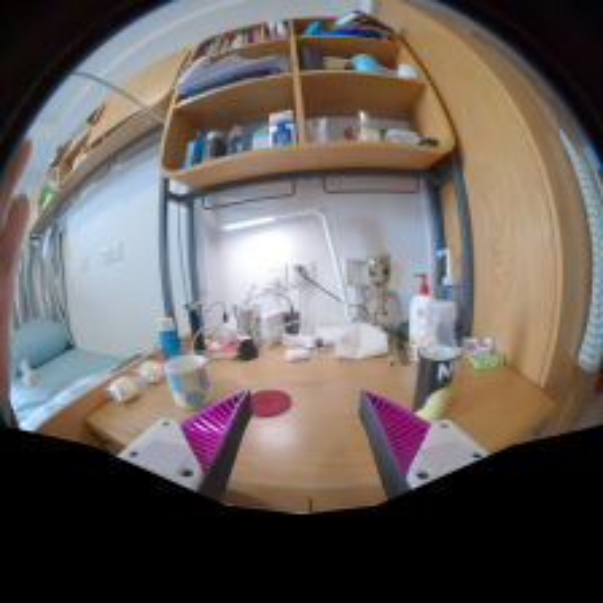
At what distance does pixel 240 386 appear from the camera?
19.76 inches

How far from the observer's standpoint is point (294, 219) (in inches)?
28.75

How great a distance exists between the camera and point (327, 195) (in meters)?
0.707

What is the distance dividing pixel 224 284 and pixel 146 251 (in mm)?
410

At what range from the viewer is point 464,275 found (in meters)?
0.550

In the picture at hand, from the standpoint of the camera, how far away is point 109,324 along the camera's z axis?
0.897 m

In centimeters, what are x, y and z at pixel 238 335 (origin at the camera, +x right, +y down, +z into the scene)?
(-20.8, 11.3, 73.2)

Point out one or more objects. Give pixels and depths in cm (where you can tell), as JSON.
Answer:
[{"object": "clear cup", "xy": [187, 383]}, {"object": "bed", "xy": [55, 364]}, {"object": "round magenta coaster", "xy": [267, 405], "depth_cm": 42.2}, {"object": "wooden panel", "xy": [526, 216]}, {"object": "wooden desk", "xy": [310, 458], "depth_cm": 27.7}, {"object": "dark cup", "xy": [432, 372], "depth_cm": 30.2}]

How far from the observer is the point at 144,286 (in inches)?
32.89

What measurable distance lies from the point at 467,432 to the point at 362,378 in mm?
282

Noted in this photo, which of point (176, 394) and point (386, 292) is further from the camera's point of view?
point (386, 292)

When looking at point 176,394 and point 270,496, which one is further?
point 176,394

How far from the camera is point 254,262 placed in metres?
0.766

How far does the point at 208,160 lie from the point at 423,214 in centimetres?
69.0

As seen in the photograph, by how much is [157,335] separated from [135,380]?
50.9cm

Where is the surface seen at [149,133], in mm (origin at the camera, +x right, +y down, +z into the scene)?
(-582, -632, 554)

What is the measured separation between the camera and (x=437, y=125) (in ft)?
1.413

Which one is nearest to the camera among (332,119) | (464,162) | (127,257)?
(464,162)
